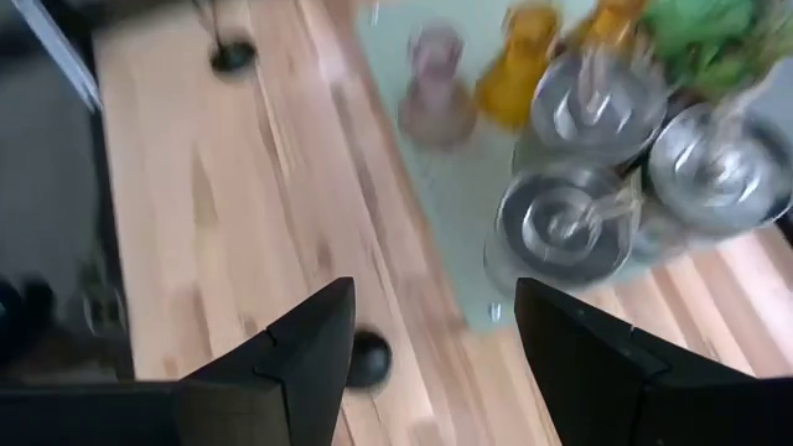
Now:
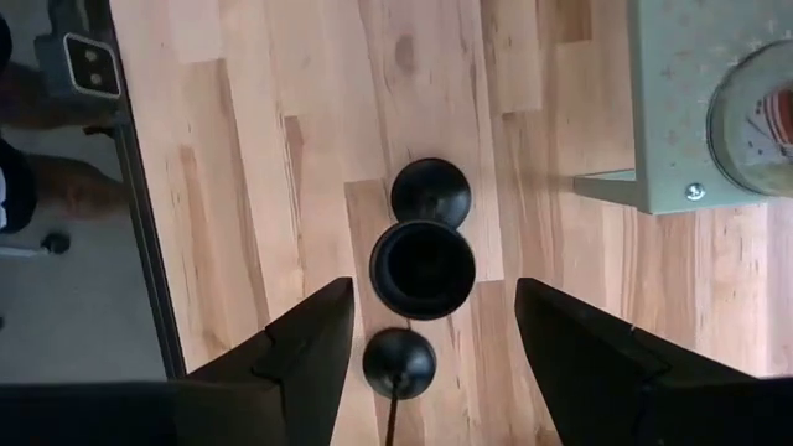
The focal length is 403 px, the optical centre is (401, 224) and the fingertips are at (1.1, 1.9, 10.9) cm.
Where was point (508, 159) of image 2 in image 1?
[413, 315]
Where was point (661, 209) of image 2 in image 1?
[477, 330]
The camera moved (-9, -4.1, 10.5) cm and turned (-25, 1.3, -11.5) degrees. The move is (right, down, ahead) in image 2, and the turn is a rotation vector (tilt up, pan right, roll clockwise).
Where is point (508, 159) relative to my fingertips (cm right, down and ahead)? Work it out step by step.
Match in image 1: (413, 315)
Lens distortion: small
With the camera's turn undone = (413, 315) rotated by (25, -1.3, 11.5) degrees = (403, 137)
Shift in x = 403 - 508 = -105 px
Pixels from centre = 403 - 401 = 2 px
Depth = (focal length * move right - pixels from centre * move ahead) / shift = (403 * (-9) - 2 * 10.5) / (-105) = (-3627 - 21) / (-105) = -3648 / (-105) = 34.7 cm
Right of the camera = (x - centre x) * depth / focal length = (508 - 401) * 34.7 / 403 = 9.2 cm
Down from the camera = (y - centre y) * depth / focal length = (159 - 224) * 34.7 / 403 = -5.6 cm
Offset = (right, down, depth) - fingertips = (9.2, -5.6, 34.7) - (1.1, 1.9, 10.9) = (8.1, -7.5, 23.8) cm
Between the fingers? no
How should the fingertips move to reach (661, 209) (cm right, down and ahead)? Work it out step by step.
Match in image 1: (477, 330)
Lens distortion: small
With the camera's turn undone = (477, 330) rotated by (25, -1.3, 11.5) degrees = (461, 164)
Shift in x = 461 - 661 = -200 px
Pixels from centre = 461 - 401 = 60 px
Depth = (focal length * move right - pixels from centre * move ahead) / shift = (403 * (-9) - 60 * 10.5) / (-200) = (-3627 - 630) / (-200) = -4257 / (-200) = 21.3 cm
Right of the camera: about 13.9 cm
Down from the camera: about -0.8 cm
Offset = (right, down, depth) - fingertips = (13.9, -0.8, 21.3) - (1.1, 1.9, 10.9) = (12.8, -2.7, 10.4) cm
Between the fingers? no
